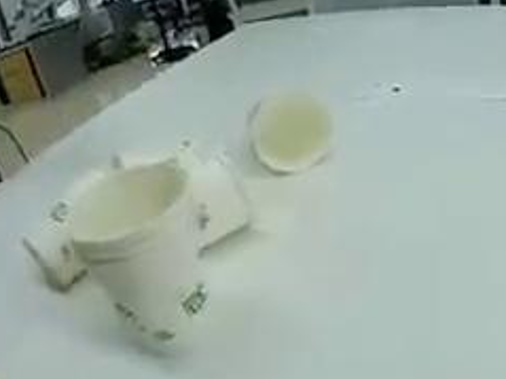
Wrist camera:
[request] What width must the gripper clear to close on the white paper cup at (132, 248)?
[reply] 58mm.
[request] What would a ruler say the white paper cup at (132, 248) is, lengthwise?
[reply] 105mm.
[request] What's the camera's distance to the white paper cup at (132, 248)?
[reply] 212mm.
